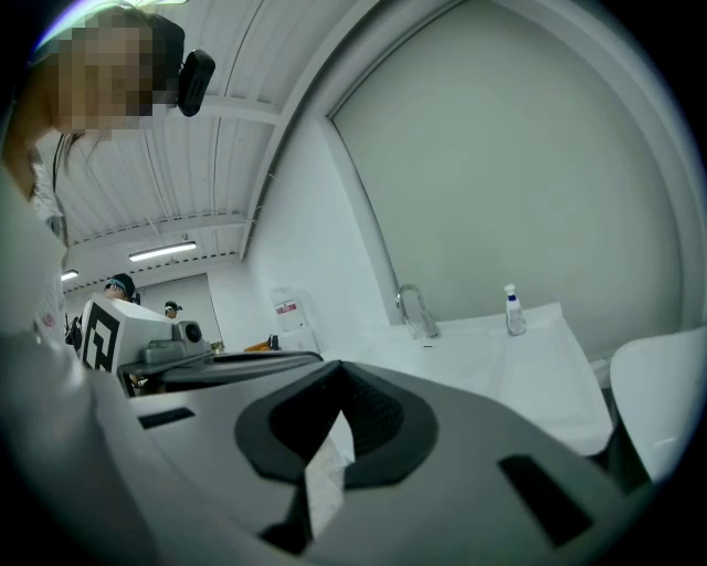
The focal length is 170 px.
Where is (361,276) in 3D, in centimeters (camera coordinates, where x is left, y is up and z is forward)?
(-9.1, 3.0, 99.9)

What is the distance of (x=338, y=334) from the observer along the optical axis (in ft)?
4.285

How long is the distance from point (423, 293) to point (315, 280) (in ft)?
2.887

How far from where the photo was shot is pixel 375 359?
0.693 m

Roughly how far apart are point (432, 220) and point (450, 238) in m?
0.128

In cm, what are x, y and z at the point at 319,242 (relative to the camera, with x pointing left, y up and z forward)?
(21.0, 30.5, 126.1)

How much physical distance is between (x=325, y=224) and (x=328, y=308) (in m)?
0.662

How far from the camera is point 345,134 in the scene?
1045mm

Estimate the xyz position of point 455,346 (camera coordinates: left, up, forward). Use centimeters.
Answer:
(-40.3, -23.9, 52.8)

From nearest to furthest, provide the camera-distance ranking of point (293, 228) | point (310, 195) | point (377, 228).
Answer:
point (377, 228) < point (310, 195) < point (293, 228)

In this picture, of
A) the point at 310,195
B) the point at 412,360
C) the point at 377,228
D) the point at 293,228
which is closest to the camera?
the point at 412,360

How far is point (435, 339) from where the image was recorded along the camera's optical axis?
626 millimetres

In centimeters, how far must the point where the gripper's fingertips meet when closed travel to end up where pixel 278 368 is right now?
3.8

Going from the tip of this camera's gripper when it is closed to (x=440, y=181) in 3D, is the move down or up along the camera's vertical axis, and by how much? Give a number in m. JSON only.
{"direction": "up", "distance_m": 0.541}

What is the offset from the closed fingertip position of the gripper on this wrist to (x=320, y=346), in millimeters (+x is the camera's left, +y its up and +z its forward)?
(252, -596, 1487)

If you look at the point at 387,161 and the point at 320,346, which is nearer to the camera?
the point at 387,161

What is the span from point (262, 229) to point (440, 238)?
2.328 meters

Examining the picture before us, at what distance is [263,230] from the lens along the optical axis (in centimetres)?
220.5

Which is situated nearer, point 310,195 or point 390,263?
point 390,263

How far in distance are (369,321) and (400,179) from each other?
865 millimetres

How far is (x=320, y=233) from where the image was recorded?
1.225m

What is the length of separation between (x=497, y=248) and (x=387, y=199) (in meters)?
0.650

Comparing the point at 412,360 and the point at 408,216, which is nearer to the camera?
the point at 412,360

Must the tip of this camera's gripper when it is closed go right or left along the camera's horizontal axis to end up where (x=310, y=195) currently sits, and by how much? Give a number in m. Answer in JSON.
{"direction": "left", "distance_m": 0.280}

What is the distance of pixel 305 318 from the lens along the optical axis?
1.697 metres

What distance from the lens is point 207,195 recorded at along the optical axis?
171.2 centimetres

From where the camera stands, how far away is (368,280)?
966mm
